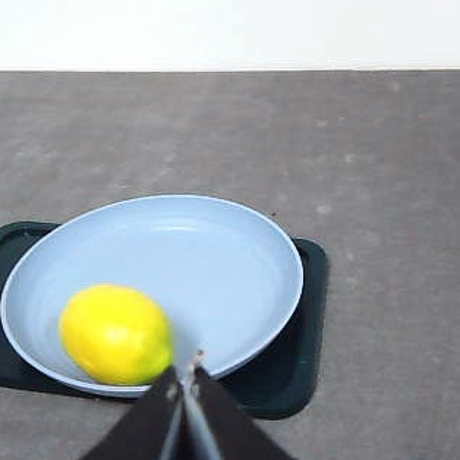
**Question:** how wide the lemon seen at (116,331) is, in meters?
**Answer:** 0.065 m.

